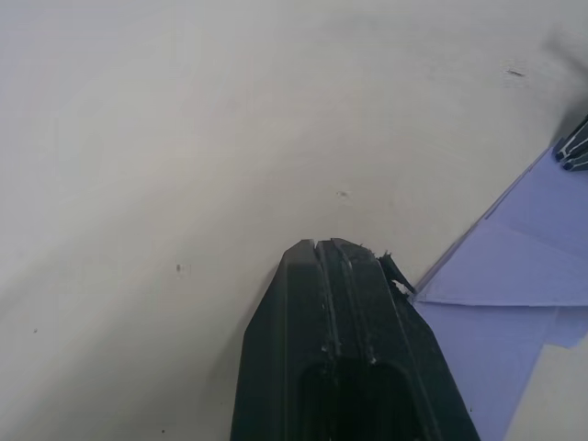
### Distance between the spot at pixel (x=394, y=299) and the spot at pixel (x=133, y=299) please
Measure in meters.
0.064 meters

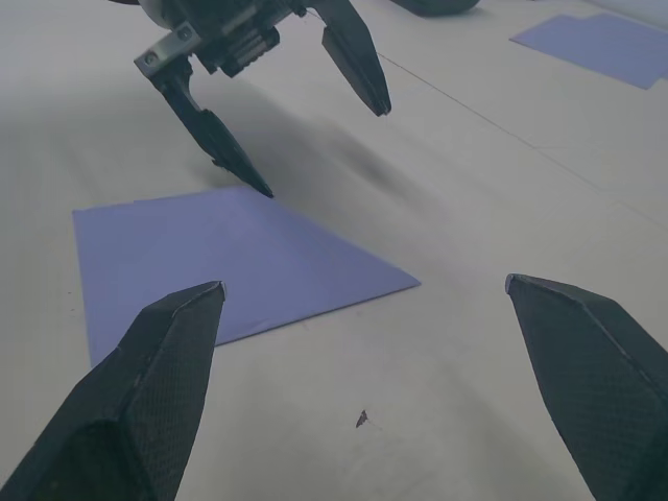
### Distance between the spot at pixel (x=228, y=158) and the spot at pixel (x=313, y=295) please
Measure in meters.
0.094 meters

